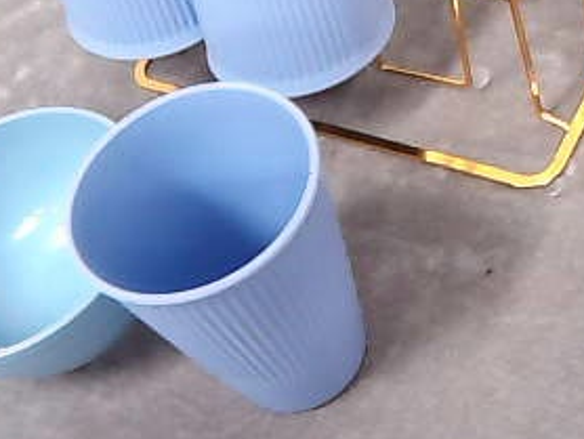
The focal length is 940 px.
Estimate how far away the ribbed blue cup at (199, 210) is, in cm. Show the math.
True size: about 10.7 cm
Endpoints: (169, 95), (249, 398)
Size in pixels = sqrt((249 - 169)^2 + (398 - 95)^2) = 313 px
Distance from the camera = focal length * true size / size in pixels = 940 * 10.7 / 313 = 32.1 cm
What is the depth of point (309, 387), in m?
0.340
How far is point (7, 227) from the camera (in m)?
0.417
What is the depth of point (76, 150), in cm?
40.4
